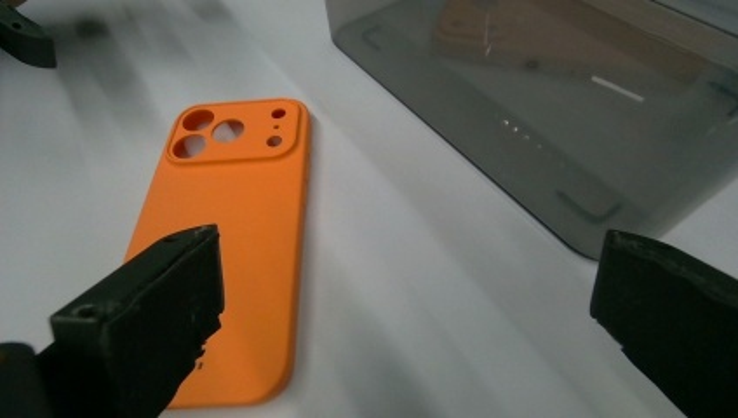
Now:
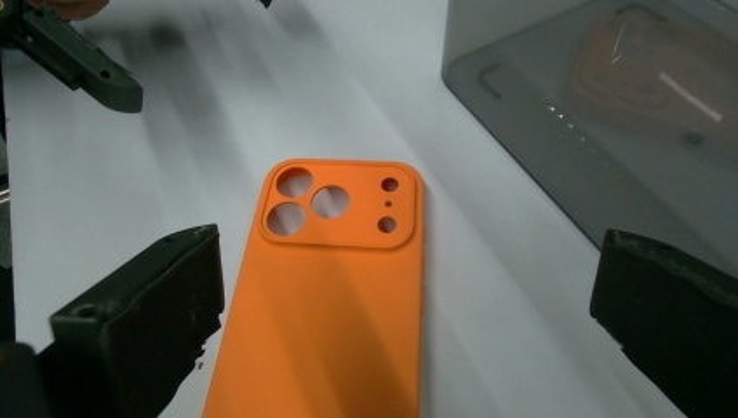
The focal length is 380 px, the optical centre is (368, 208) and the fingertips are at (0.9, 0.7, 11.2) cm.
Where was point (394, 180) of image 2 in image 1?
[282, 110]
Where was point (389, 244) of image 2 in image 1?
[274, 154]
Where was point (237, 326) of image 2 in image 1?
[144, 230]
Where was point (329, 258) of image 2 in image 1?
[225, 170]
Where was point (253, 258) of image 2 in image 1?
[161, 178]
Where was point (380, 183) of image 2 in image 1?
[270, 113]
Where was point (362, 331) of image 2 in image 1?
[251, 227]
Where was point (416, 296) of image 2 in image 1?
[297, 190]
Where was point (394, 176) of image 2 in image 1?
[282, 107]
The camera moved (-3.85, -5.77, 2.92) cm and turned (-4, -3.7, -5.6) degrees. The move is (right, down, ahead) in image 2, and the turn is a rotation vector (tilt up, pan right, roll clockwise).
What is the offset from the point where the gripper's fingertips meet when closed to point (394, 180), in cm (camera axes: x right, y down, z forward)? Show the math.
In image 1: (282, 110)
Lens distortion: small
With the camera's turn undone = (282, 110) rotated by (4, 3.7, 5.6) degrees = (317, 76)
Disparity in y = 76 - 180 = -104 px
Pixels from centre = 76 - 208 = -132 px
Depth = (focal length * move down - pixels from centre * move ahead) / disparity = (380 * (-5.77) - (-132) * 2.92) / (-104) = (-2192.6 - (-385.44)) / (-104) = -1807.16 / (-104) = 17.4 cm
Right of the camera = (x - centre x) * depth / focal length = (394 - 368) * 17.4 / 380 = 1.2 cm
Down from the camera = (y - centre y) * depth / focal length = (180 - 208) * 17.4 / 380 = -1.3 cm
Offset = (right, down, depth) - fingertips = (1.2, -1.3, 17.4) - (0.9, 0.7, 11.2) = (0.3, -2.0, 6.2) cm
Would closing now pinch that exact spot? no
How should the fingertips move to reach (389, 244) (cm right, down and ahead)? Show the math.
In image 1: (274, 154)
Lens distortion: small
With the camera's turn undone = (274, 154) rotated by (4, 3.7, 5.6) degrees = (306, 120)
Disparity in y = 120 - 244 = -124 px
Pixels from centre = 120 - 208 = -88 px
Depth = (focal length * move down - pixels from centre * move ahead) / disparity = (380 * (-5.77) - (-88) * 2.92) / (-124) = (-2192.6 - (-256.96)) / (-124) = -1935.64 / (-124) = 15.6 cm
Right of the camera = (x - centre x) * depth / focal length = (389 - 368) * 15.6 / 380 = 0.9 cm
Down from the camera = (y - centre y) * depth / focal length = (244 - 208) * 15.6 / 380 = 1.5 cm
Offset = (right, down, depth) - fingertips = (0.9, 1.5, 15.6) - (0.9, 0.7, 11.2) = (0.0, 0.8, 4.4) cm
Would closing now pinch that exact spot? no
